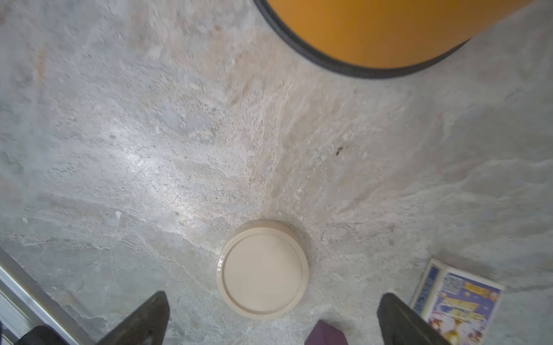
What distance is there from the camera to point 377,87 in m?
0.188

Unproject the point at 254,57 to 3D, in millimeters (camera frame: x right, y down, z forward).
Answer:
(-19, -90, 182)

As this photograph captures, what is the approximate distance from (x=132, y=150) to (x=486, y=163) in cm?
31.8

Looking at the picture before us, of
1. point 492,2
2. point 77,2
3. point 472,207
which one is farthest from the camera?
point 472,207

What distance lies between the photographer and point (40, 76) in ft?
0.576

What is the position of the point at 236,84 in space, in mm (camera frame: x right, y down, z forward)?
(-34, -69, 183)

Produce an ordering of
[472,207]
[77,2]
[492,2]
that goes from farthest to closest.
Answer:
1. [472,207]
2. [77,2]
3. [492,2]

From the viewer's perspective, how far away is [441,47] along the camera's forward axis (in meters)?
0.151

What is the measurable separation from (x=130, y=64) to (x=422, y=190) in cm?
27.4

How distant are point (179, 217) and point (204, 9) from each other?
0.166m

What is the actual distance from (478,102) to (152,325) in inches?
10.89

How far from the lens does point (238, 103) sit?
0.185 m

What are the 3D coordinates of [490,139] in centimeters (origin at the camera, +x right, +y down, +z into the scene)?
(19.4, -2.8, 19.6)

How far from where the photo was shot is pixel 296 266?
7.47 inches

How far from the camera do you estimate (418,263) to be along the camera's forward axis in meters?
0.202

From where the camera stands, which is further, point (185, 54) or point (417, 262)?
point (417, 262)

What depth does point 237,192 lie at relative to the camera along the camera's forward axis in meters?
0.191

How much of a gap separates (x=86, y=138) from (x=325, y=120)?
206mm

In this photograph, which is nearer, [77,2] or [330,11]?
[330,11]

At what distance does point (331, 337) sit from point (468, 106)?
0.753ft

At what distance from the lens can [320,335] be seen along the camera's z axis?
0.629 ft

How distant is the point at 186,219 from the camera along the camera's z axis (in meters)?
0.192
